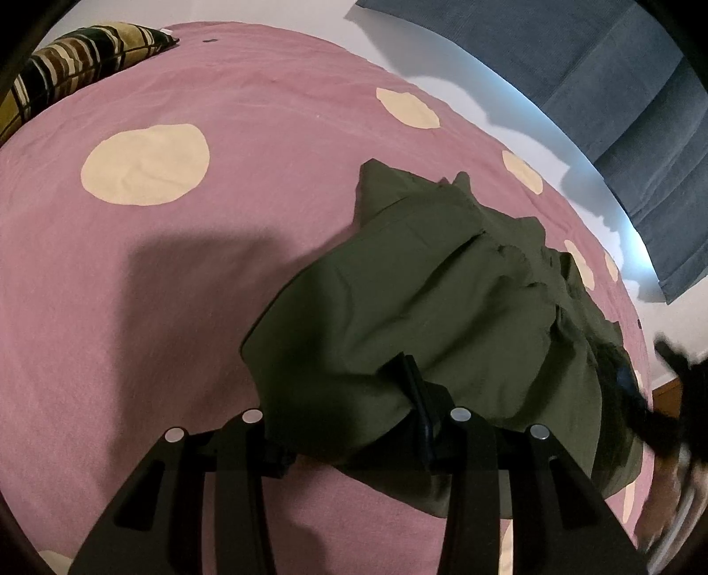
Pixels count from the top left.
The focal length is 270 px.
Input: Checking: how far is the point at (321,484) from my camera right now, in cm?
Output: The depth is 10 centimeters.
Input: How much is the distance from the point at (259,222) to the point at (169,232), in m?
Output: I get 0.05 meters.
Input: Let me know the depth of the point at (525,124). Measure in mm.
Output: Close to 494 millimeters.
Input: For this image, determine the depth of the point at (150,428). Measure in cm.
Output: Roughly 8 centimeters from the viewpoint.
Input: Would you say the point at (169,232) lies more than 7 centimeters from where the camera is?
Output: Yes
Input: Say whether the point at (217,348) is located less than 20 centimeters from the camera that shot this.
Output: Yes
